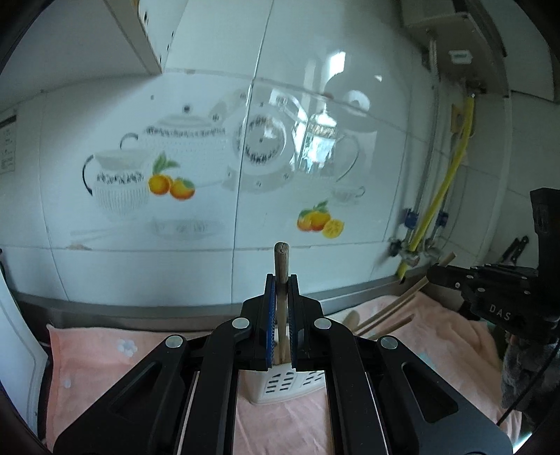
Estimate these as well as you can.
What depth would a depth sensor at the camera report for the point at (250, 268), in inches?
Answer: 13.6 inches
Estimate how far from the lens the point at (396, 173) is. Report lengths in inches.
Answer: 15.7 inches
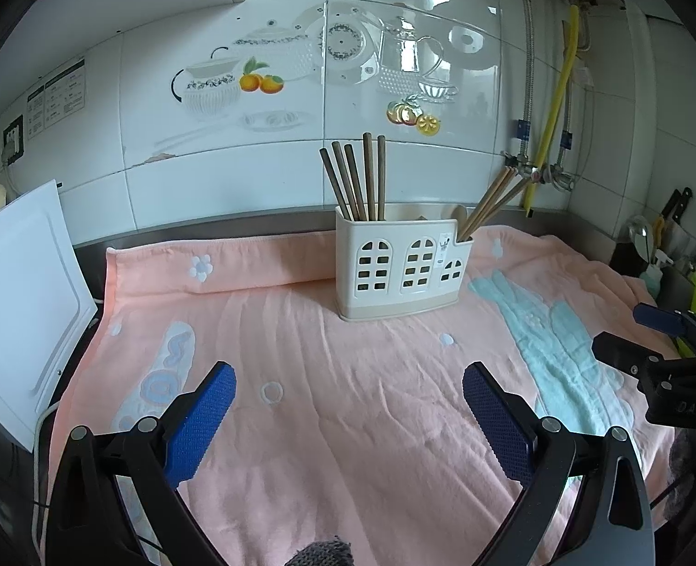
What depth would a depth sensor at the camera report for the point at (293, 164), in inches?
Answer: 15.8 inches
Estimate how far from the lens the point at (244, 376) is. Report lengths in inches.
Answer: 11.5 inches
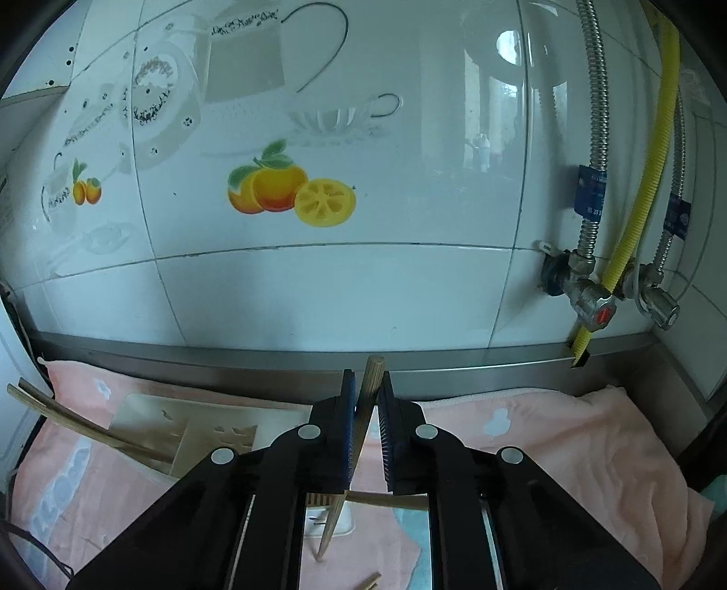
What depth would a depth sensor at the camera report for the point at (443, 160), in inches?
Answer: 6.9 inches
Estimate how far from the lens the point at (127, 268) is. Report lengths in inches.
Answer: 8.6 inches
